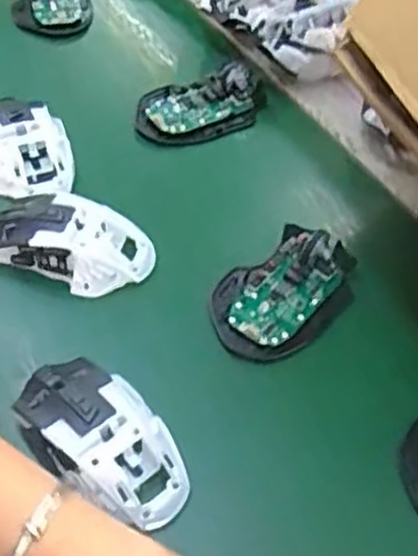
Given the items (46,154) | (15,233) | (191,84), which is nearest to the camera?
(15,233)

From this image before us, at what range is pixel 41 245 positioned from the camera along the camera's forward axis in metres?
0.478

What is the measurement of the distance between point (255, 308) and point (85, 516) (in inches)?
7.85

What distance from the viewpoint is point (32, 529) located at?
0.320 metres

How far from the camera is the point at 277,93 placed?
0.643m

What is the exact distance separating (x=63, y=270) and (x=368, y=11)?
0.820 ft

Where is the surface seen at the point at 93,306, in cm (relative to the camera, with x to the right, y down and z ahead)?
(-8.1, 2.0, 50.4)

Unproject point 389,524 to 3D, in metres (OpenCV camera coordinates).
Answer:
(0.149, 0.204, 0.592)

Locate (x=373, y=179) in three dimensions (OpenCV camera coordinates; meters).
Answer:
(0.132, -0.079, 0.595)

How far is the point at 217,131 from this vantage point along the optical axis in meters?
0.607

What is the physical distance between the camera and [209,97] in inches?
24.47

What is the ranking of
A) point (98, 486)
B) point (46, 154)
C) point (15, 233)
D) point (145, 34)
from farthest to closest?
point (145, 34) > point (46, 154) > point (15, 233) > point (98, 486)

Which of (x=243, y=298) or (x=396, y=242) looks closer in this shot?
(x=243, y=298)

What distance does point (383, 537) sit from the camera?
0.596m

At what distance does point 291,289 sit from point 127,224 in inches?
4.89

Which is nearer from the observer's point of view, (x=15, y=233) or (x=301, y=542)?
(x=15, y=233)

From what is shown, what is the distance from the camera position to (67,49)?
665mm

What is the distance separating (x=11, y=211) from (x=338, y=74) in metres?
0.326

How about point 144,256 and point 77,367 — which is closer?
point 77,367

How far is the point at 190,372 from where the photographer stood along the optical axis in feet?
1.752

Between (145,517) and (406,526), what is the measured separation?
0.965ft

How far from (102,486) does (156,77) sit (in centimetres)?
40.5

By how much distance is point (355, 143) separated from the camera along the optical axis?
2.008 feet
